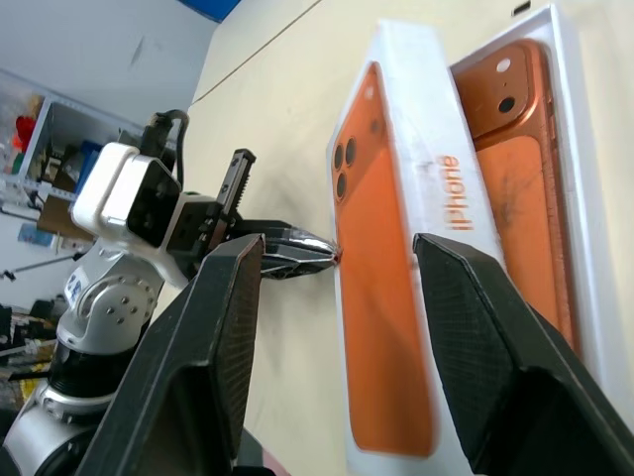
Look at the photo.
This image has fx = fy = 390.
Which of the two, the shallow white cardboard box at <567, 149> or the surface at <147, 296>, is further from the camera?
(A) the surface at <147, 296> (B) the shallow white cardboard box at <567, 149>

(A) the surface at <147, 296>

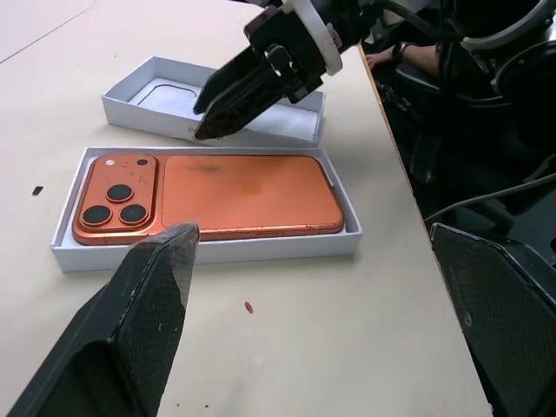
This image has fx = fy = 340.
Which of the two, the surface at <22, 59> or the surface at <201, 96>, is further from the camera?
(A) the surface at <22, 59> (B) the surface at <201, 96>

(A) the surface at <22, 59>

